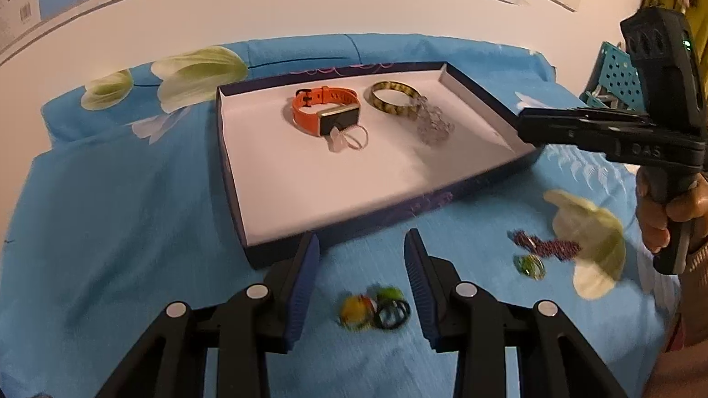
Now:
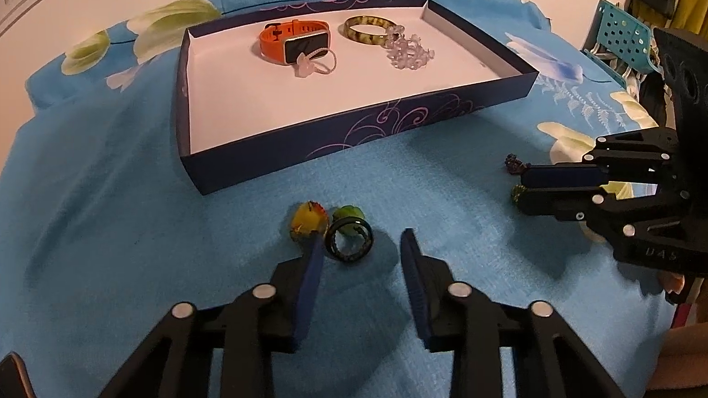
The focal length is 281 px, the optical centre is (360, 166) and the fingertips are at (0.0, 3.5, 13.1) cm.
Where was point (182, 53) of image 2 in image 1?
[215, 116]
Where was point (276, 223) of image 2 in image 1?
[326, 308]
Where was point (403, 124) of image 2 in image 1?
[431, 207]
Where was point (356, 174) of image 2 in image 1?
[392, 254]
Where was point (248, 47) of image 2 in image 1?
[279, 110]
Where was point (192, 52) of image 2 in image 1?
[223, 111]
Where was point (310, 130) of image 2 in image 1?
[356, 222]
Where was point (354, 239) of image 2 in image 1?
[393, 312]
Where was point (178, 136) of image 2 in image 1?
[234, 220]
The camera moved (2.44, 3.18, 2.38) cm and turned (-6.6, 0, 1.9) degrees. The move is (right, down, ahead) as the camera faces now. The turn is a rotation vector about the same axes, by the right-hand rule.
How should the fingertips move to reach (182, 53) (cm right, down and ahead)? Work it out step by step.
Match in image 1: (215, 116)
Lens distortion: too large to triangulate
Depth by eye ≈ 18.1 cm
Right of the camera ≈ -14.5 cm
Down from the camera ≈ -9.2 cm
From the fingertips = (right, down, depth) - fingertips = (-14.5, -9.2, 18.1) - (0.0, 3.5, 13.1) = (-14.5, -12.7, 5.0) cm
Would closing now pinch that exact spot? no
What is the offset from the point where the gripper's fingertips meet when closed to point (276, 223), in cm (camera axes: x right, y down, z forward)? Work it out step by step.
Match in image 1: (326, 308)
Lens distortion: large, but it mostly cancels out here
Without the rotation = (326, 308) rotated by (6.6, 0, -1.9) degrees = (332, 270)
Disparity in x = 332 - 276 = 56 px
Pixels from centre = 332 - 360 = -28 px
Depth = (focal length * move right - pixels from centre * move ahead) / disparity = (281 * 2.44 - (-28) * 2.38) / 56 = (685.64 - (-66.64)) / 56 = 752.28 / 56 = 13.4 cm
Right of the camera ≈ -4.2 cm
Down from the camera ≈ 2.8 cm
From the fingertips = (right, down, depth) - fingertips = (-4.2, 2.8, 13.4) - (0.0, 3.5, 13.1) = (-4.2, -0.7, 0.3) cm
Would closing now pinch that exact spot? maybe
